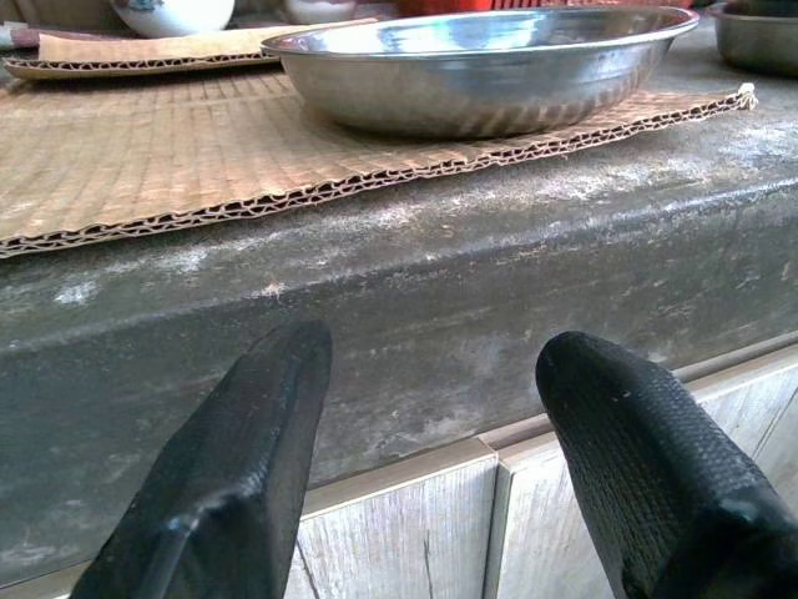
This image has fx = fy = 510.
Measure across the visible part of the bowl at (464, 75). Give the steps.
Actual size ≈ 12.6 cm
Edges: (297, 89), (657, 61)
Size in the image = √((657 - 297)² + (89 - 61)²) = 361 px
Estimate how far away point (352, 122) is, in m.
0.189
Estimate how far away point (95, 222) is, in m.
0.129
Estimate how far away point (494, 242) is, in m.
0.138
